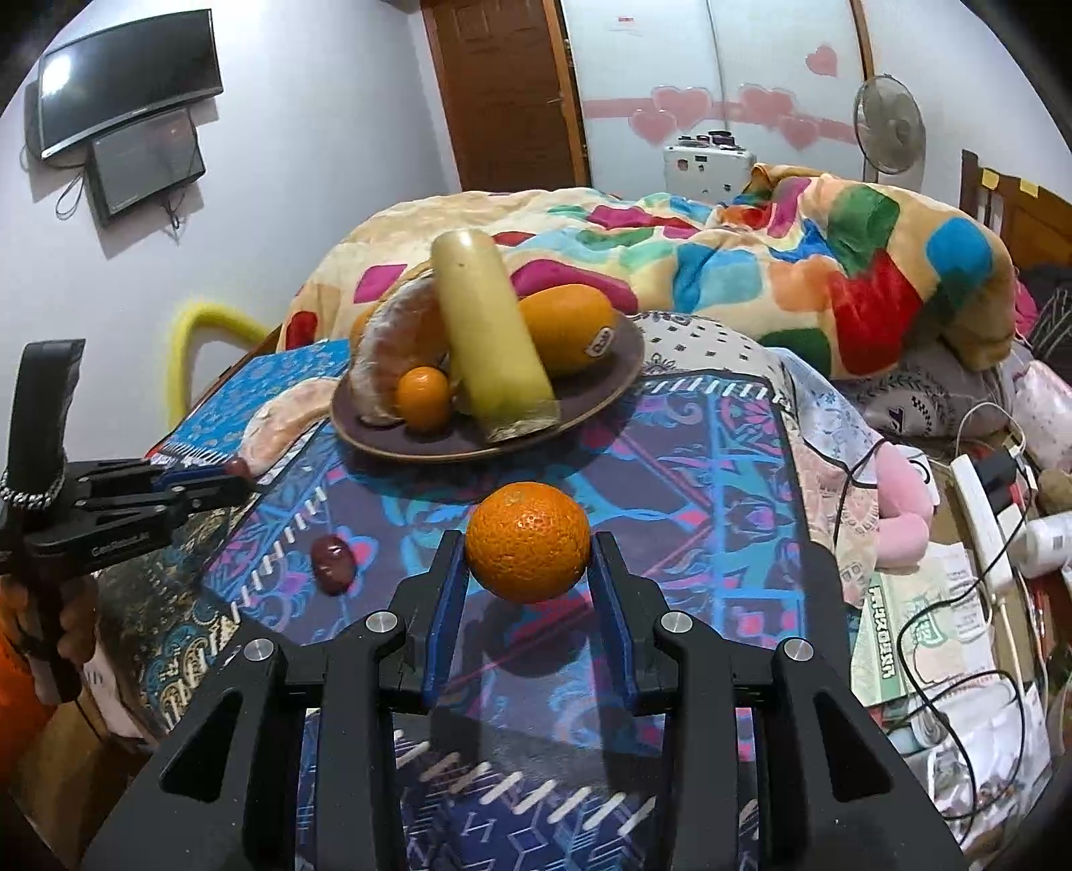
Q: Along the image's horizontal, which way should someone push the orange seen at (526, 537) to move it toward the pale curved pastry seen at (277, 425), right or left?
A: left
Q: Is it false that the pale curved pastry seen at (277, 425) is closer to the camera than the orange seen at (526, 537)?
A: yes
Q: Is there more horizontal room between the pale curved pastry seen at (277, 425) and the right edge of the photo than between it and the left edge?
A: yes
